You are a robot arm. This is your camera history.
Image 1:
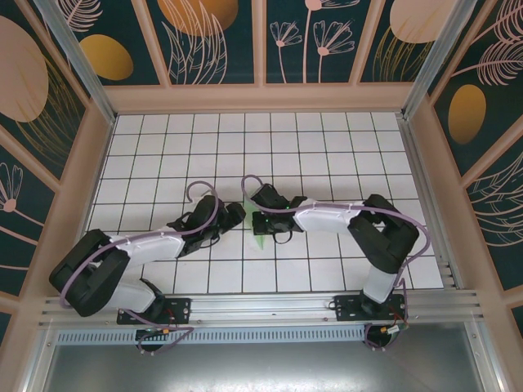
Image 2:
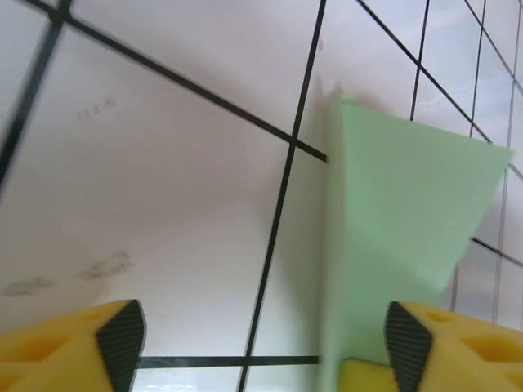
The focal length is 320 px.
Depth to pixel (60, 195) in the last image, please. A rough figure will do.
96 mm

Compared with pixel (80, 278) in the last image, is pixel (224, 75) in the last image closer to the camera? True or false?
false

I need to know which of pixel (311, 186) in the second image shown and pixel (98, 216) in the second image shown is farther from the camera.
pixel (311, 186) in the second image shown

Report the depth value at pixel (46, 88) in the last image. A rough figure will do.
94 mm

